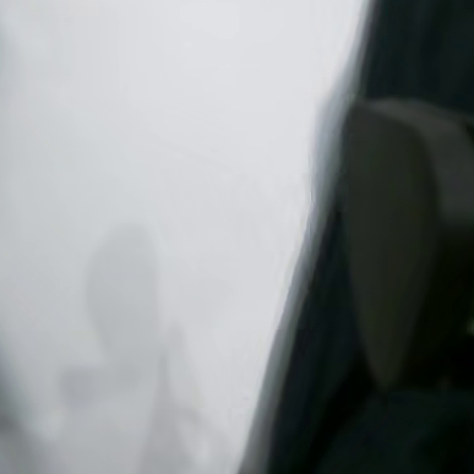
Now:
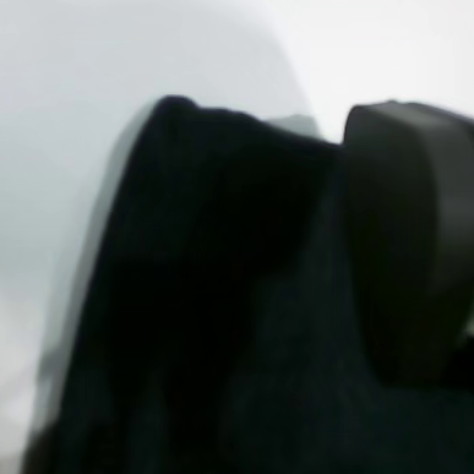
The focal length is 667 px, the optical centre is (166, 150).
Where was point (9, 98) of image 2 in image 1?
out of view
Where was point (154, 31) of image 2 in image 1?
out of view
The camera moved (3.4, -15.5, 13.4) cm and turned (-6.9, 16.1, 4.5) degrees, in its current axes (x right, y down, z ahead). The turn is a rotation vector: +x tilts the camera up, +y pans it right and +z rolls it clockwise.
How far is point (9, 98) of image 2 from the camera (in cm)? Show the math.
Same point in image 1: out of view, so can't triangulate
Estimated depth: about 12.6 cm
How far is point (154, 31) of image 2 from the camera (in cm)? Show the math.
Same point in image 1: out of view, so can't triangulate
Estimated depth: about 12.8 cm
